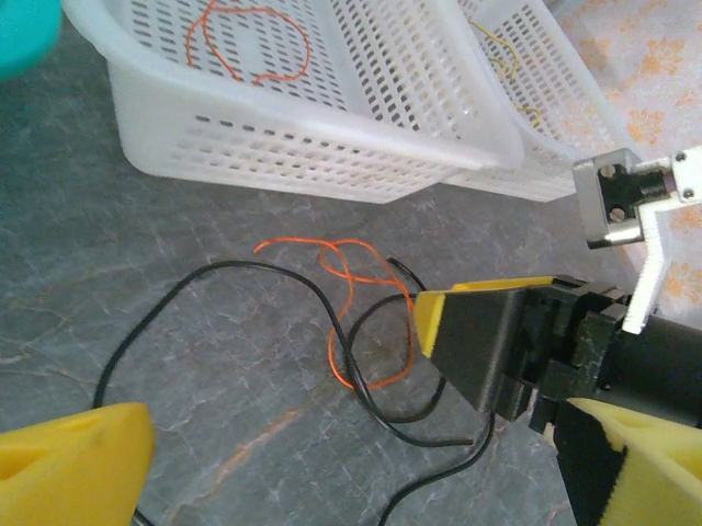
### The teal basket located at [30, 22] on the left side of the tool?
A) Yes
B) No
A

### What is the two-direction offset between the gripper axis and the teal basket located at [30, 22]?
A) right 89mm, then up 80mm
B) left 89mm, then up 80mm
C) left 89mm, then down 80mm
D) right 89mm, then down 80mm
B

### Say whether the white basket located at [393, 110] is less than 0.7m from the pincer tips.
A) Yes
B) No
A

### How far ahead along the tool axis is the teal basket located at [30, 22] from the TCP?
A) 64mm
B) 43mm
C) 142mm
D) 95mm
A

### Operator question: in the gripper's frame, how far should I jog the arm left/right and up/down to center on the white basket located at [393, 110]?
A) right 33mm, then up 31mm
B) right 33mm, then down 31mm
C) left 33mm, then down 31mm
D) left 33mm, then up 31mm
A

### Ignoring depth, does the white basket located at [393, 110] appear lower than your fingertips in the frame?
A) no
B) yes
A

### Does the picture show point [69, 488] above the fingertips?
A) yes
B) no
B

